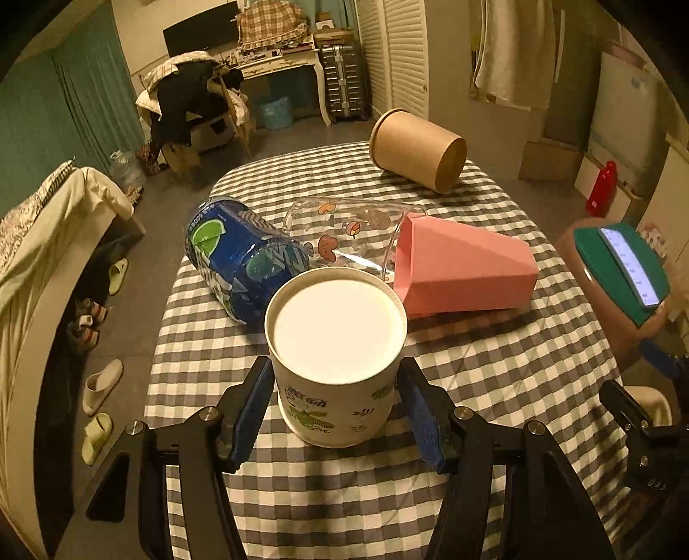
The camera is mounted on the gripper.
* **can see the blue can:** 1
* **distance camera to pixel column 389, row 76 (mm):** 1288
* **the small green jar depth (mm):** Can't see any small green jar
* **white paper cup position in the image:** column 336, row 357
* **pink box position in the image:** column 464, row 267
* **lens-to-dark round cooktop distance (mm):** No dark round cooktop visible
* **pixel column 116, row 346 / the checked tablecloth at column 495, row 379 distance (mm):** 1247
